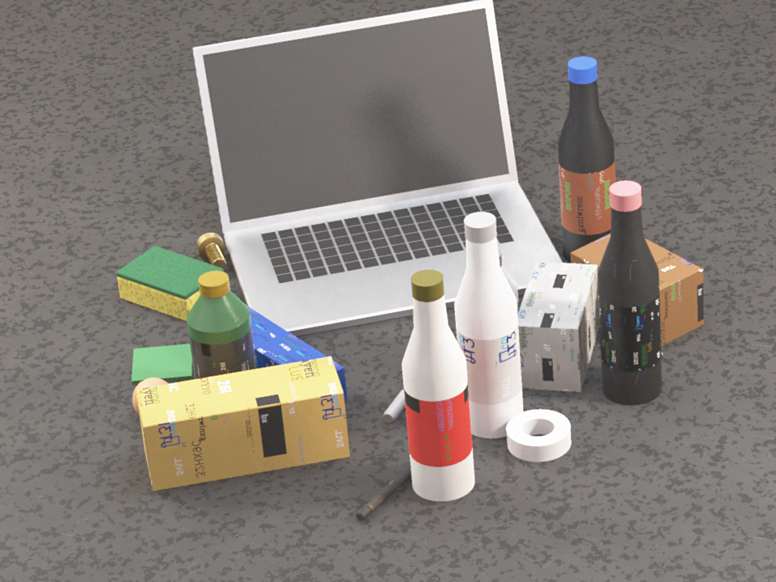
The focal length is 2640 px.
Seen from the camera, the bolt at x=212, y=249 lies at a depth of two hundred ninety-one centimetres.
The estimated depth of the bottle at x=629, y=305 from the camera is two hundred fifty-seven centimetres.
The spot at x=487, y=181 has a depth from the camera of three hundred one centimetres.
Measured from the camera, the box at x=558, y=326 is two hundred sixty-two centimetres away.
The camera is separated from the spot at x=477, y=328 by two hundred fifty-four centimetres.
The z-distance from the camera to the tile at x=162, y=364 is two hundred seventy-five centimetres.
